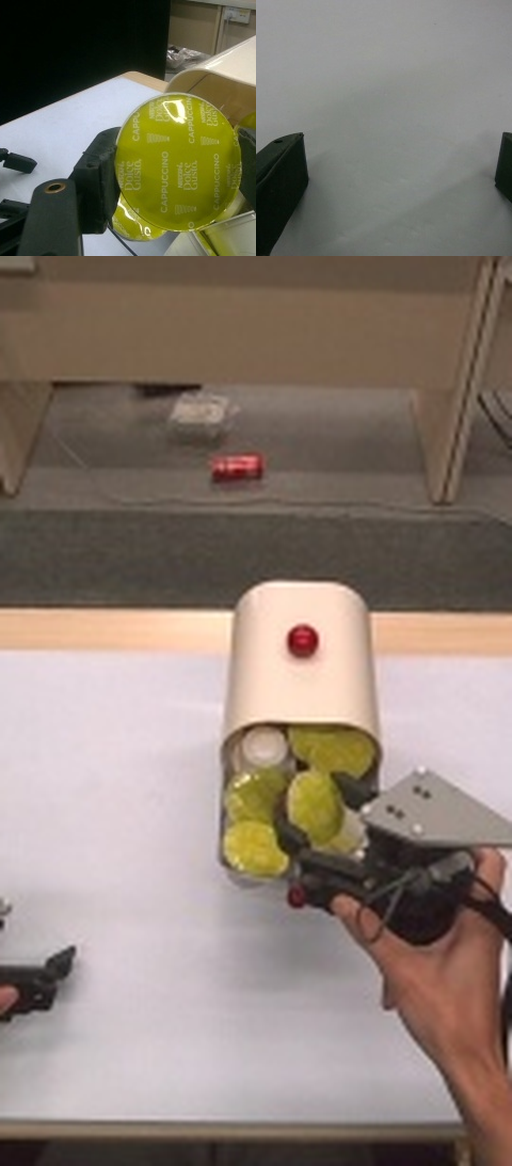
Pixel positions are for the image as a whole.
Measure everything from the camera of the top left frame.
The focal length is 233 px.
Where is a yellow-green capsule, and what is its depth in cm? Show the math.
Location: (178, 160)
Endpoints: (178, 93), (178, 230)
Span in the image = 230 - 93 = 137 px
Real span ≈ 5.2 cm
Distance = focal length * real span / span in the image = 233 * 5.2 / 137 = 8.8 cm
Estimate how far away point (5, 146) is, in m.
0.41
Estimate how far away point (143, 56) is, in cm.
143.9
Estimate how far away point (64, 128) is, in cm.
45.0
